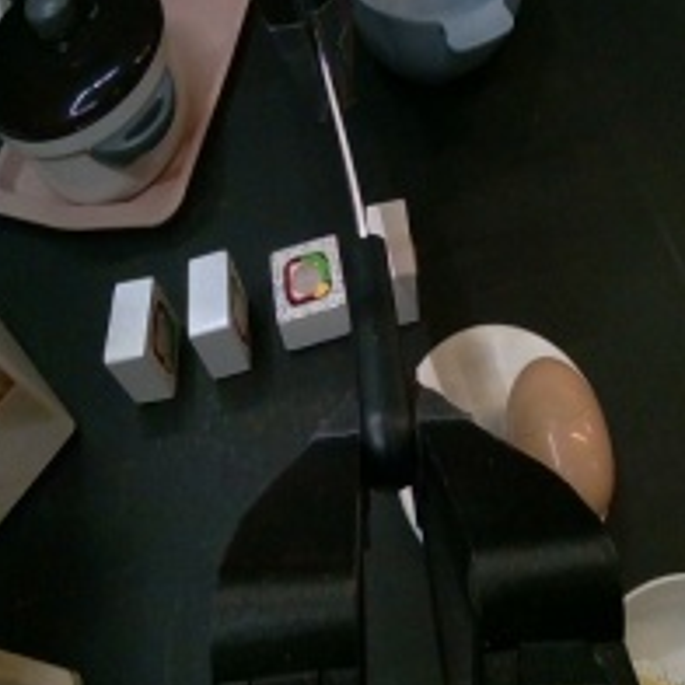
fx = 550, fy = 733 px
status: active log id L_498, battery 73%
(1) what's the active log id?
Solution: the active log id is L_498.
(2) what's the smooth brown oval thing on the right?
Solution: an egg
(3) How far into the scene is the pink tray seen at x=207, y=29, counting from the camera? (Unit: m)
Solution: About 0.423 m.
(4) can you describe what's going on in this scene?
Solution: a black gripper is holding a knife by its black handle over a dark tabletop. around it are some white sushi-like blocks, a brown egg in a white dish, a lidded pot on a pink tray and a grey-blue bowl.
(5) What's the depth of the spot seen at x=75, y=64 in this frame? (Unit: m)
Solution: About 0.321 m.
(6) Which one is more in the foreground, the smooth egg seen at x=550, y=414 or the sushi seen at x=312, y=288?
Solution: The smooth egg.
